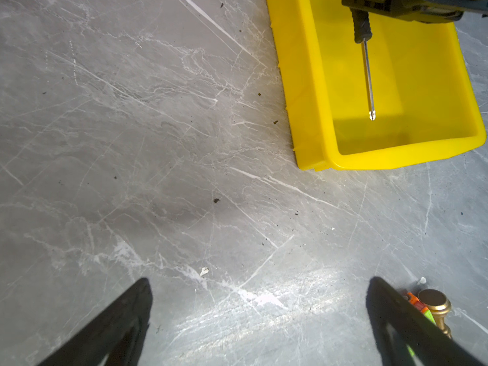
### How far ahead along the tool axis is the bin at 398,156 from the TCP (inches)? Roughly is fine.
That'd be 4 in.

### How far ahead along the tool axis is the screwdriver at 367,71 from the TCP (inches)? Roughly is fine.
That'd be 8 in.

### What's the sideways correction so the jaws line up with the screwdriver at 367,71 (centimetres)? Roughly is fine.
Maybe 11 cm right.

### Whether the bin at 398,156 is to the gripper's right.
yes

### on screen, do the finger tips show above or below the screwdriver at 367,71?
The finger tips appear below the screwdriver at 367,71 in the image.

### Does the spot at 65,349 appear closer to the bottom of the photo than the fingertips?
Yes.

